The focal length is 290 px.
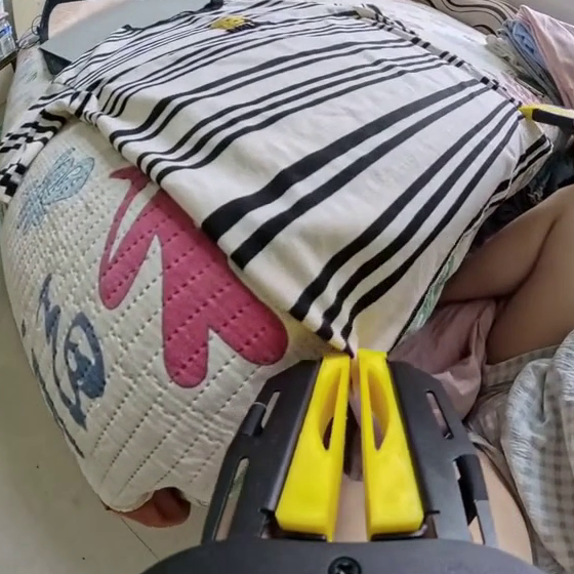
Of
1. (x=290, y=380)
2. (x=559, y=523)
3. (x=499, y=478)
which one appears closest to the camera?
(x=290, y=380)

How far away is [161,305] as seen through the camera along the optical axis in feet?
0.507

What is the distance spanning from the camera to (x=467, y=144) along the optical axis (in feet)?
0.834

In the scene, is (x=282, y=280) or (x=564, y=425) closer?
(x=282, y=280)

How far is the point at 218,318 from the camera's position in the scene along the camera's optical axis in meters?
0.155

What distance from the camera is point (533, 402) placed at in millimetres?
295

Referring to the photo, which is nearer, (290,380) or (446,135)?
(290,380)

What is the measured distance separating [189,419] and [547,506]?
429mm

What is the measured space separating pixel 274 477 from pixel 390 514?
3.1cm

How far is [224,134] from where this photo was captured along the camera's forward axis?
207mm

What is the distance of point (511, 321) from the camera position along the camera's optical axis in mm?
434

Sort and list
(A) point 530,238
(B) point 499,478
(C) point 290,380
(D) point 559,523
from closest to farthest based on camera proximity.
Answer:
(C) point 290,380 < (D) point 559,523 < (B) point 499,478 < (A) point 530,238

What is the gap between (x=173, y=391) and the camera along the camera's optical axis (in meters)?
0.145

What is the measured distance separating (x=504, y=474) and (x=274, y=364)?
0.379 metres

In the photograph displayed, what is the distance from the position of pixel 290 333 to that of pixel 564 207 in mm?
519

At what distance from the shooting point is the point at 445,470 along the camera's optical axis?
5.5 centimetres

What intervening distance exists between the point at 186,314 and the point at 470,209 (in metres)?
0.257

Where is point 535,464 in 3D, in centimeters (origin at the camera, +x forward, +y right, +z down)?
(23.5, 32.8, 23.1)

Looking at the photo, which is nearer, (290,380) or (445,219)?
(290,380)

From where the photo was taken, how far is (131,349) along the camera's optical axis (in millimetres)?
149

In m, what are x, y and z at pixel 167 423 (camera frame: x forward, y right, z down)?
(0.145, -0.071, 0.072)

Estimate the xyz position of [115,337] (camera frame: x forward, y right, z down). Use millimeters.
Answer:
(151, -99, 24)

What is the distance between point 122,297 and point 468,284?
1.964ft
